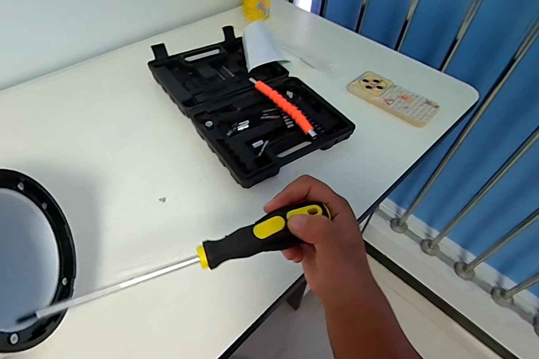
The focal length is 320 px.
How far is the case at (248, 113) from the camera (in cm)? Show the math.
Edges: (160, 43), (267, 179)
Actual size across the view ≈ 29.9 cm
Apparent size = √((267 - 160)² + (179 - 43)²) = 173 px
Distance from the camera = focal length · actual size / apparent size = 320 · 29.9 / 173 = 55.3 cm
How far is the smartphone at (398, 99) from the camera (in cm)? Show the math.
Edges: (355, 79), (432, 118)
Actual size across the view ≈ 15.8 cm
Apparent size = √((432 - 355)² + (118 - 79)²) = 86 px
Distance from the camera = focal length · actual size / apparent size = 320 · 15.8 / 86 = 58.8 cm
